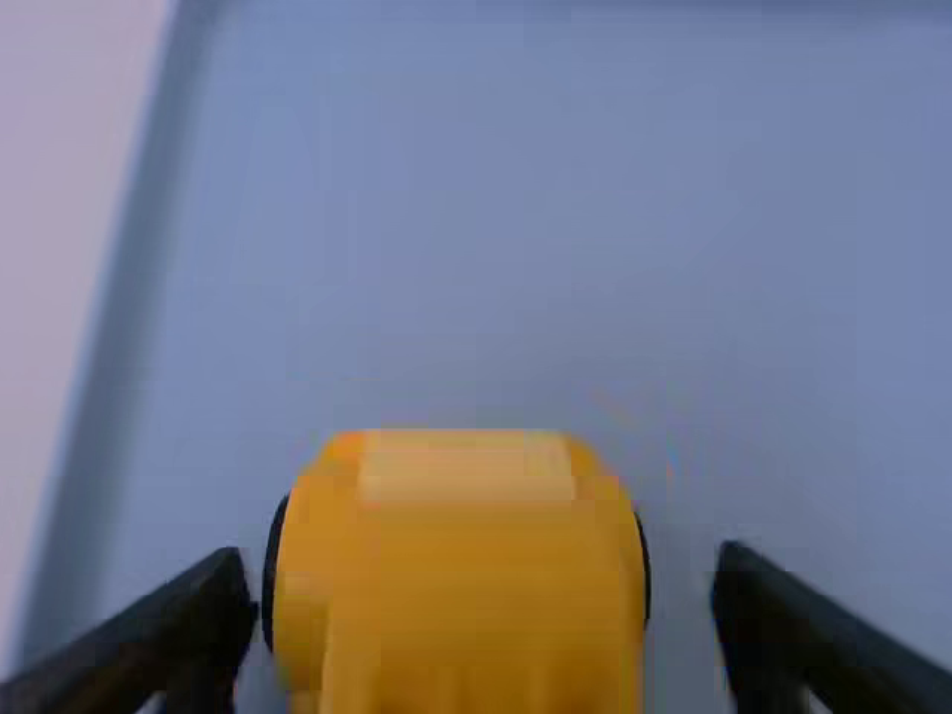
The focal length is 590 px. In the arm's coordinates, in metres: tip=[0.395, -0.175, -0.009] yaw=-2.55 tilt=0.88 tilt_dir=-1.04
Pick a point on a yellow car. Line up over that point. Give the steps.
Yellow car: pixel (460, 595)
Spot straight below the gripper: (482, 577)
Error right in the picture ≈ -0.004 m
Error up in the picture ≈ -0.004 m
Picture right, in the arm's axes = (cos(yaw), sin(yaw)) = (cos(-2.55), sin(-2.55)) = (-0.830, -0.558)
Picture up, in the arm's axes = (-sin(yaw), cos(yaw)) = (0.558, -0.830)
Move = error right × picture right + error up × picture up = -0.004 × (-0.830, -0.558) + (-0.004) × (0.558, -0.830) = (0.001, 0.006) m
Goal = tip + move = (0.395, -0.175) + (0.001, 0.006) = (0.396, -0.169) m
Distance to move = √(0.001² + 0.006²) = 0.006 m
Already lined up (within 0.02 m)? 0.006 < 0.02, so yes
